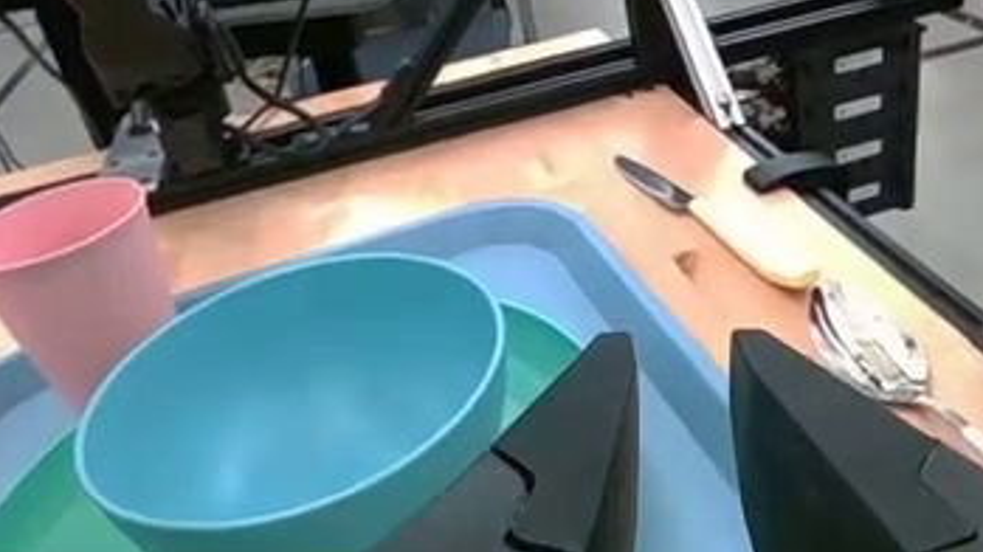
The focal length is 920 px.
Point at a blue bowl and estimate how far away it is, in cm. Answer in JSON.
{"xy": [283, 426], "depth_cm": 37.3}
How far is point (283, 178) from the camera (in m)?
0.70
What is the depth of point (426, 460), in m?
0.28
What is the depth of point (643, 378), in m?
0.42
